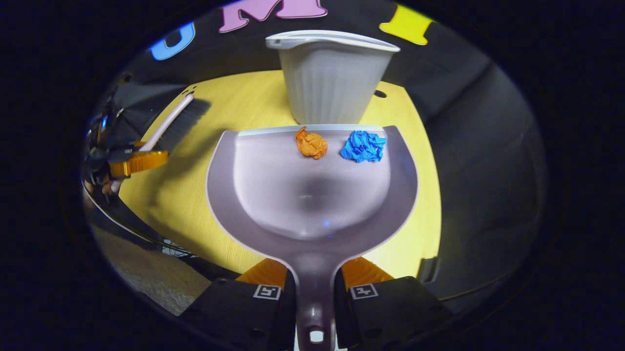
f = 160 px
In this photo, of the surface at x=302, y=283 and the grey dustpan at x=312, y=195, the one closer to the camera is the surface at x=302, y=283.
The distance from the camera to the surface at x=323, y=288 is 79 mm.
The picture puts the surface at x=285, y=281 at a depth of 78 mm.
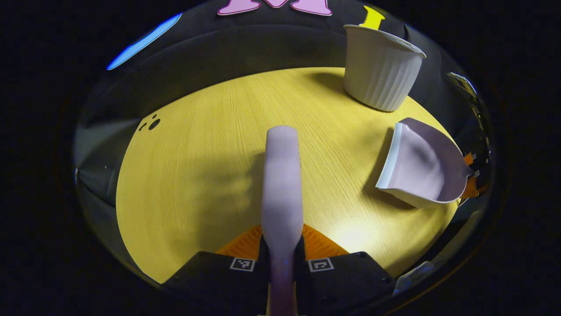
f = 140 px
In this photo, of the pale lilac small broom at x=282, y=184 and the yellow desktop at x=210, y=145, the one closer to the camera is the pale lilac small broom.
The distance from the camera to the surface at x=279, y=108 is 274 mm.
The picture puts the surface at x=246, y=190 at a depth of 183 mm.
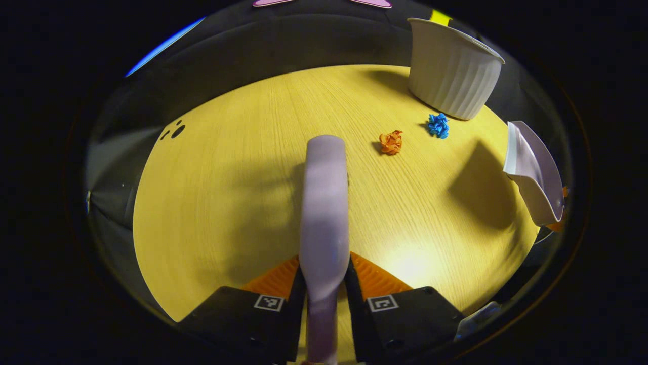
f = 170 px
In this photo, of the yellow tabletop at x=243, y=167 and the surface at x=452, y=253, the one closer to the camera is the surface at x=452, y=253.
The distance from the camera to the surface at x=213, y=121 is 265 mm.
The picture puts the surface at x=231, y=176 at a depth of 190 mm.
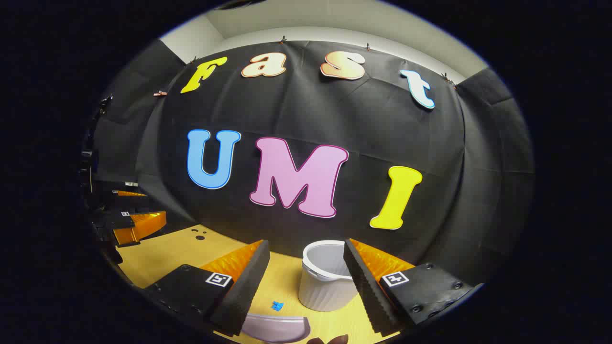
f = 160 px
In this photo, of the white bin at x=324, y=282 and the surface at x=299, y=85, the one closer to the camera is the white bin at x=324, y=282.
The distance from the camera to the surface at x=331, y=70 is 508 mm.
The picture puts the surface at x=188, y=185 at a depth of 641 mm.
